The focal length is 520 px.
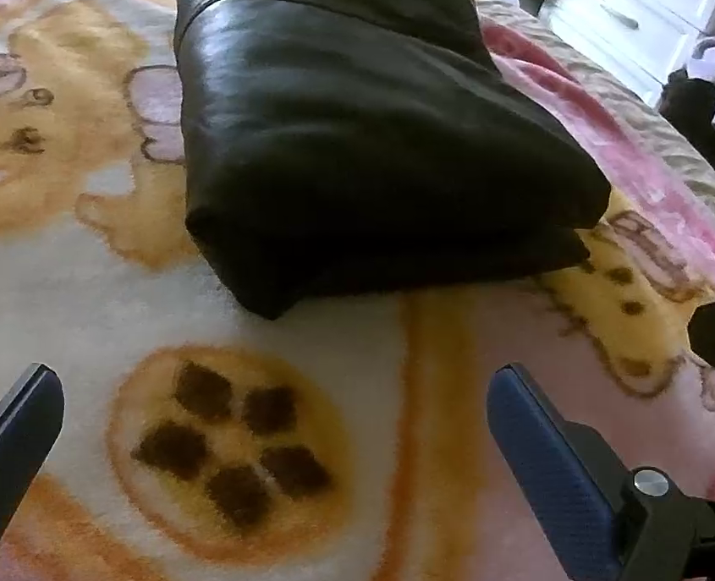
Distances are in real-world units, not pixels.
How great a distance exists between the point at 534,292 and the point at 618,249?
0.11 metres

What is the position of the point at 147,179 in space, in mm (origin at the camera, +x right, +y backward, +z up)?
(-110, -254, 57)

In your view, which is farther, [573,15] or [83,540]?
[573,15]

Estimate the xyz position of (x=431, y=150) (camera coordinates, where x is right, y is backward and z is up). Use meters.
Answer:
(0.031, -0.203, 0.055)

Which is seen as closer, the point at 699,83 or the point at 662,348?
the point at 662,348

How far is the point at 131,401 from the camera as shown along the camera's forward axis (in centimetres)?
17.4

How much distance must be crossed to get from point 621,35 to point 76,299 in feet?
5.01

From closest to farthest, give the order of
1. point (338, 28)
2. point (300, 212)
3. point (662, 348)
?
point (300, 212)
point (338, 28)
point (662, 348)

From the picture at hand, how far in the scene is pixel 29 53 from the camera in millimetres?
302

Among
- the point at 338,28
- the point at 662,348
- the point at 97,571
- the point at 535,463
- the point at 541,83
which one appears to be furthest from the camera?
the point at 541,83

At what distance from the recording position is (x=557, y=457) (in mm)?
87

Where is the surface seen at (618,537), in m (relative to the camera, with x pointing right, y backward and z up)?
(0.042, -0.068, -0.039)

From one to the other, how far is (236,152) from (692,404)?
0.28 metres

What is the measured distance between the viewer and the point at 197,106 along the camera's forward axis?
20.0cm

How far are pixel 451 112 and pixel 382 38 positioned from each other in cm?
6.6

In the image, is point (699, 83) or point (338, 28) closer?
point (338, 28)

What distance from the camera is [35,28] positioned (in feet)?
1.08

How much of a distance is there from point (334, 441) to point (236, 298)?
0.08 metres

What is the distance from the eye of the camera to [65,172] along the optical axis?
237mm

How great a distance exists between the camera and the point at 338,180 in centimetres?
18.8

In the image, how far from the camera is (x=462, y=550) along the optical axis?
17.7 cm

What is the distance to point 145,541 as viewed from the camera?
144mm

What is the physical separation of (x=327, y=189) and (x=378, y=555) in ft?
0.44
